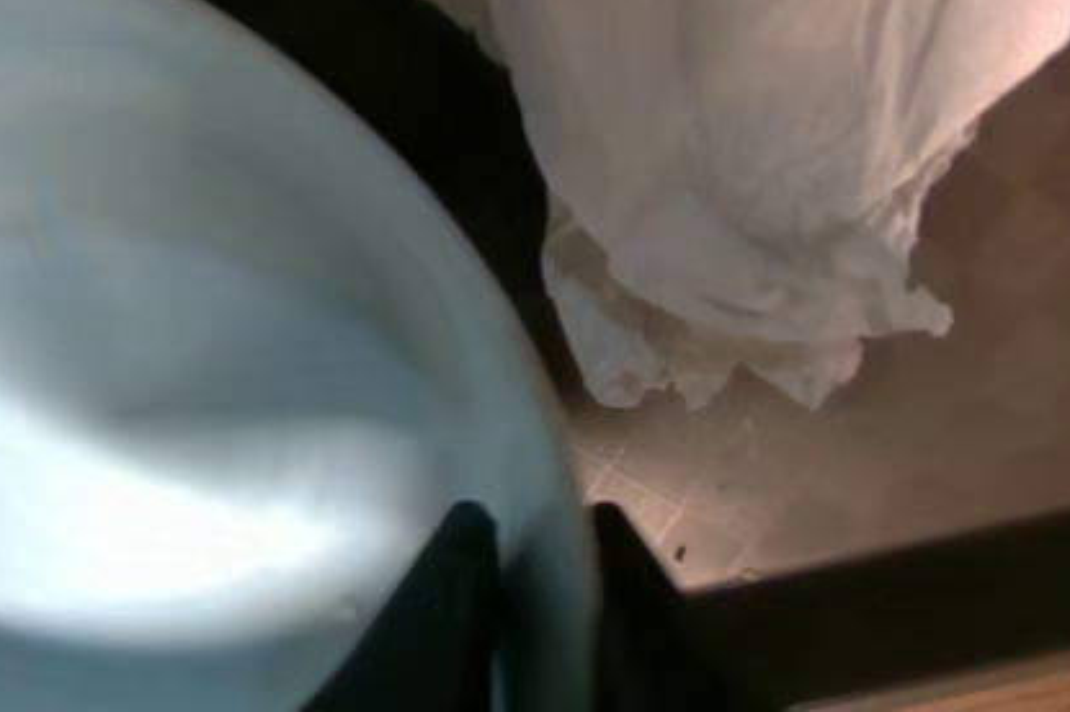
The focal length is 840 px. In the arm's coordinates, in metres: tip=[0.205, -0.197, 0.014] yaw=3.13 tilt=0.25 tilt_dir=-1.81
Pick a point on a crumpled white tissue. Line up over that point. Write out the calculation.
Crumpled white tissue: pixel (779, 68)
Spot straight below the gripper: (511, 459)
Error right in the picture ~ 0.026 m
Error up in the picture ~ 0.053 m
Picture right, in the arm's axes = (cos(yaw), sin(yaw)) = (cos(3.13), sin(3.13)) = (-1.000, 0.012)
Picture up, in the arm's axes = (-sin(yaw), cos(yaw)) = (-0.012, -1.000)
Move = error right * picture right + error up * picture up = 0.026 * (-1.000, 0.012) + 0.053 * (-0.012, -1.000) = (-0.027, -0.053) m
New position = tip + move = (0.205, -0.197) + (-0.027, -0.053) = (0.178, -0.250) m
Length of the move = sqrt((-0.027)**2 + (-0.053)**2) = 0.059 m
Lined up already (within 0.02 m)? 0.059 >= 0.02, so no
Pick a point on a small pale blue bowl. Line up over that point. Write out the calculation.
Small pale blue bowl: pixel (83, 300)
Spot straight below the gripper: (511, 459)
Error right in the picture ~ -0.054 m
Error up in the picture ~ 0.024 m
Picture right, in the arm's axes = (cos(yaw), sin(yaw)) = (cos(3.13), sin(3.13)) = (-1.000, 0.012)
Picture up, in the arm's axes = (-sin(yaw), cos(yaw)) = (-0.012, -1.000)
Move = error right * picture right + error up * picture up = -0.054 * (-1.000, 0.012) + 0.024 * (-0.012, -1.000) = (0.054, -0.025) m
New position = tip + move = (0.205, -0.197) + (0.054, -0.025) = (0.259, -0.222) m
Length of the move = sqrt(0.054**2 + (-0.025)**2) = 0.060 m
Lined up already (within 0.02 m)? 0.060 >= 0.02, so no
